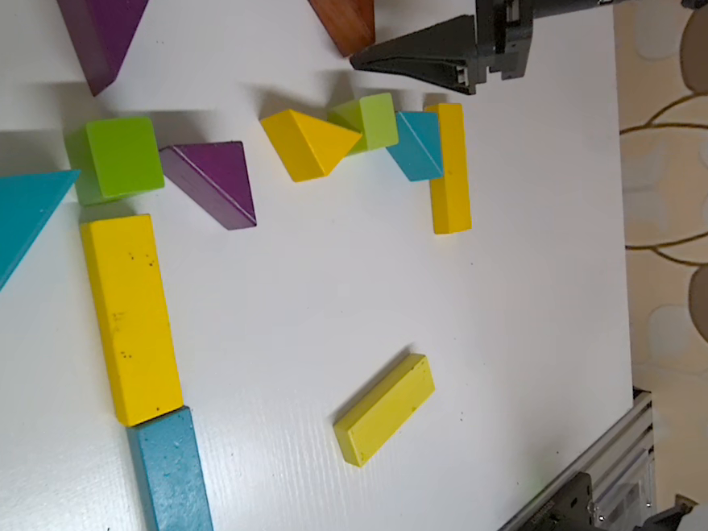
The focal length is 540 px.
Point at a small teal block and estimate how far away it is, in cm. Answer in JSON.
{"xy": [166, 455], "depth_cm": 26.3}
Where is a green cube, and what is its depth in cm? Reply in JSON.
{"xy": [113, 150], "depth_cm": 22.7}
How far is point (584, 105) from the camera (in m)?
0.564
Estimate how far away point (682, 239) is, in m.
0.659
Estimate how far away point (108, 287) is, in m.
0.244
